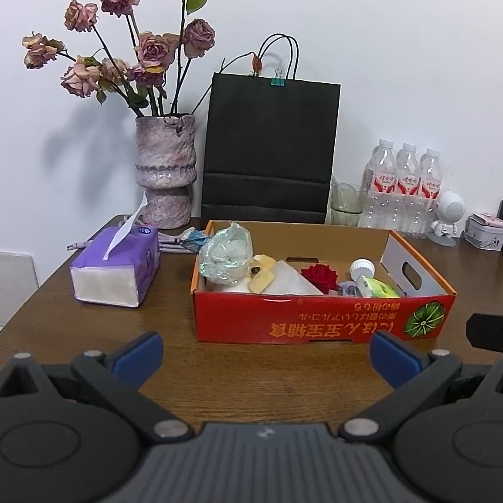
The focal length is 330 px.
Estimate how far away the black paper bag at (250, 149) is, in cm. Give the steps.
Actual size ≈ 24.9 cm
Edge pixels: (205, 146), (332, 157)
Size in the image = √((332 - 205)² + (157 - 146)²) = 127 px
Distance = focal length · actual size / size in the image = 330 · 24.9 / 127 = 64.7 cm
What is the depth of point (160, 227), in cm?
67.6
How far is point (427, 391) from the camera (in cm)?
7.1
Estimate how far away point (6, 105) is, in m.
0.623
